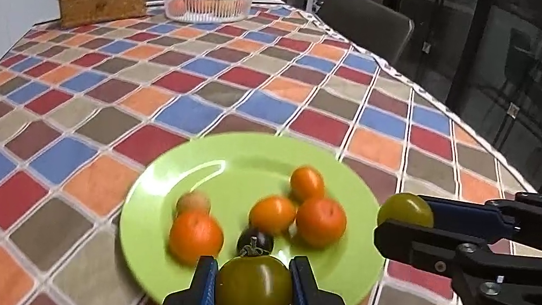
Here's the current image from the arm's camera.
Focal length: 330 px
Which way should the camera turn, left or right, for the wicker box seen at (111, 1) to still be visible after whatever is at the centre of the current view has left the frame?

left

Poking the wicker box seen at (111, 1) so it moves toward the image's vertical centre line: left or right side?

left

